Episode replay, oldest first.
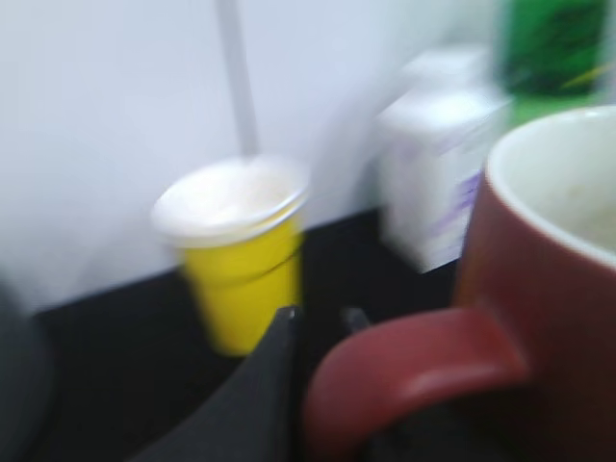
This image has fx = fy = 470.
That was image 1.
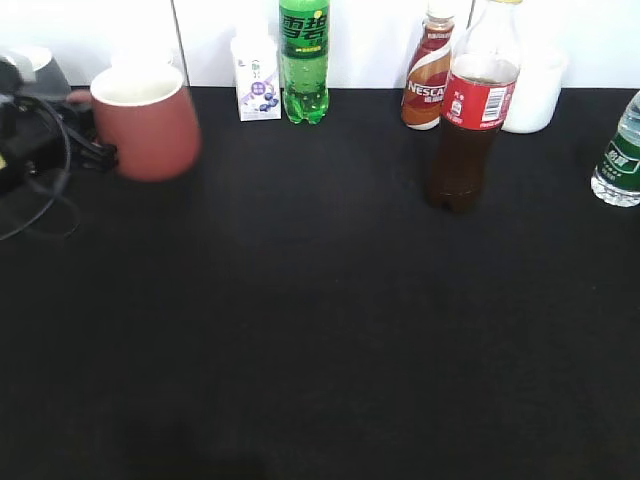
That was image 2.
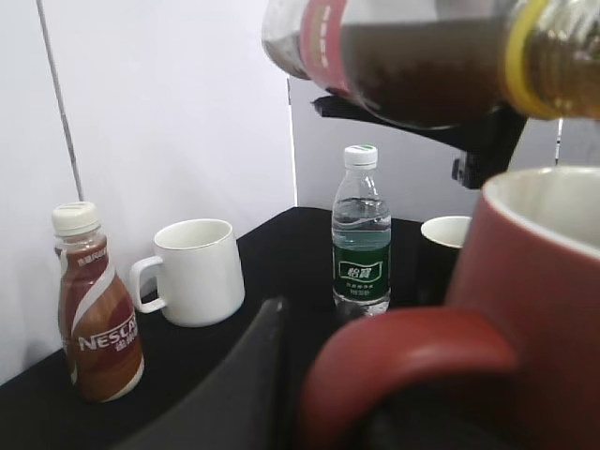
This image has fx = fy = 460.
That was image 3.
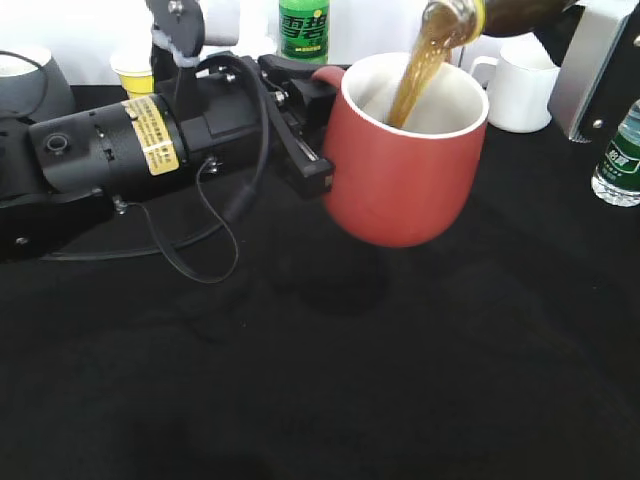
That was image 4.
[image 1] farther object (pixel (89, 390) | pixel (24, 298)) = pixel (24, 298)
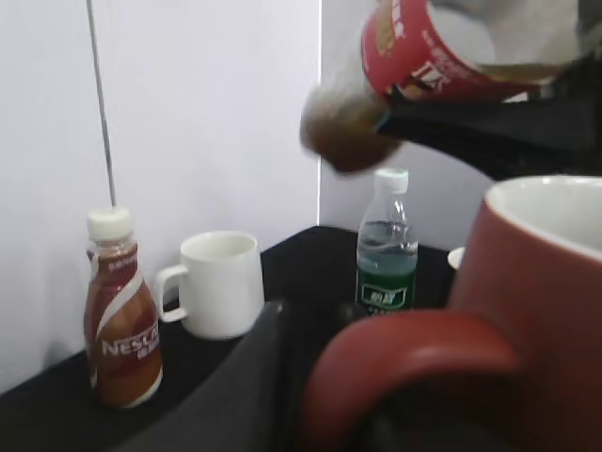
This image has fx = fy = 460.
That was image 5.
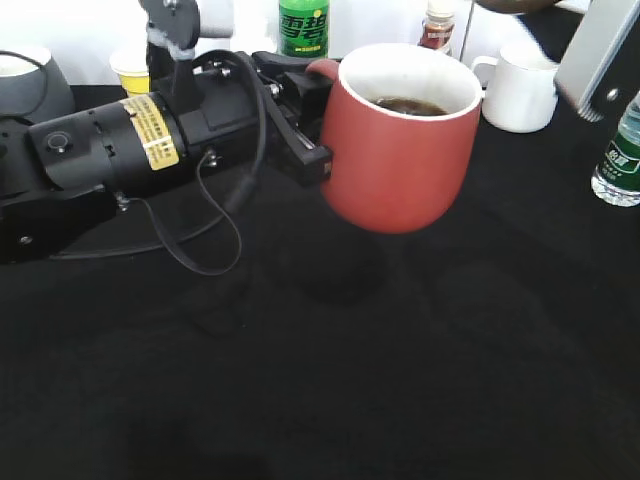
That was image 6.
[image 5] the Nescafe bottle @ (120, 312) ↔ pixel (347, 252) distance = 0.404 metres
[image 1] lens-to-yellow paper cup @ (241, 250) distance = 0.211 metres
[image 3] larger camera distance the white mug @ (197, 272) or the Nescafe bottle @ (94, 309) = the white mug
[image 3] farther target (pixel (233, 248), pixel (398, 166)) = pixel (398, 166)
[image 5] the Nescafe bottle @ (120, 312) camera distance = 0.364 metres
